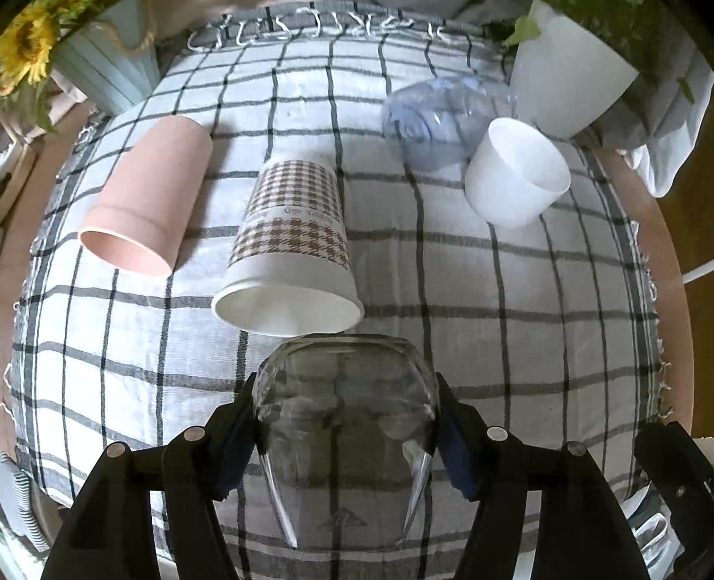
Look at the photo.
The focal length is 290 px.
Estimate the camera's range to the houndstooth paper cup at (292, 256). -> 116 mm
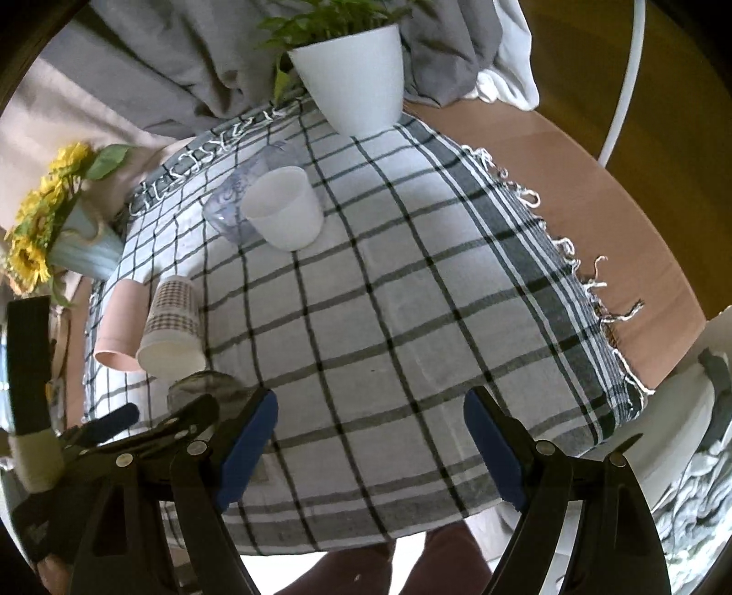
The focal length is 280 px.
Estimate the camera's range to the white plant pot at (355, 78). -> 241 mm
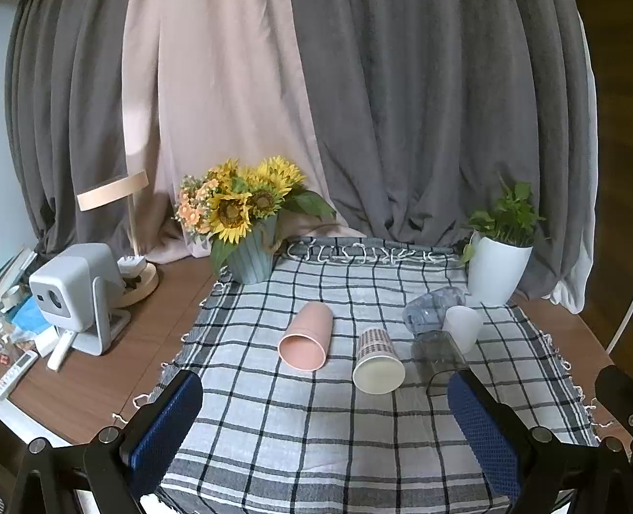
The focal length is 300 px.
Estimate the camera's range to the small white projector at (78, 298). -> 399 mm
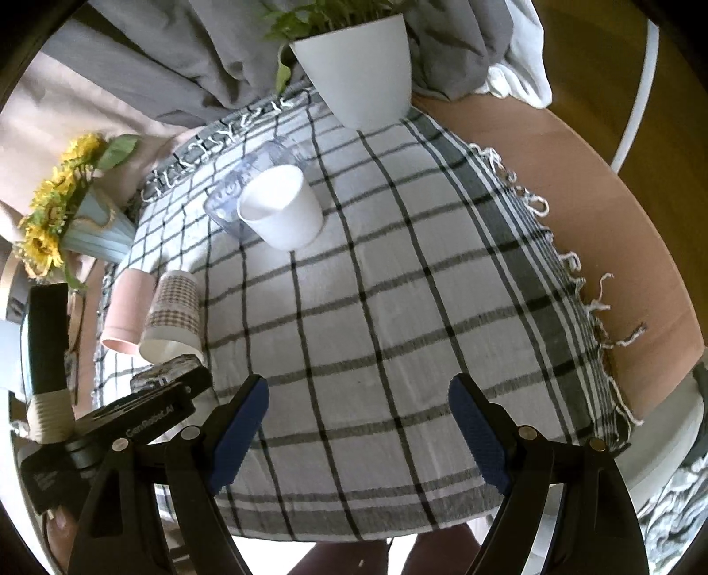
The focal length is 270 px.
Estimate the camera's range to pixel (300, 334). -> 232 mm
